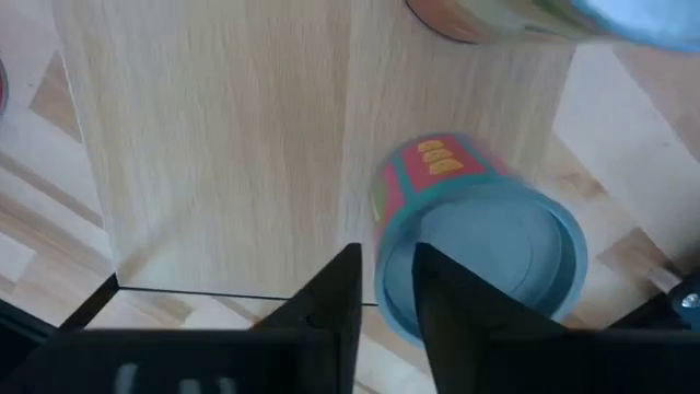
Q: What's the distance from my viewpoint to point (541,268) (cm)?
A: 12.4 cm
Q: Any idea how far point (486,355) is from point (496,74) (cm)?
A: 11.8 cm
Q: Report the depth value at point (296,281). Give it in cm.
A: 18.6 cm
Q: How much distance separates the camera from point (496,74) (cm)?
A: 14.3 cm
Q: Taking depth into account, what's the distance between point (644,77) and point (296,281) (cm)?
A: 21.1 cm
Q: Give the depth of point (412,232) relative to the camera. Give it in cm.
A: 11.6 cm
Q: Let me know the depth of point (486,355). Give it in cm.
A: 6.0 cm
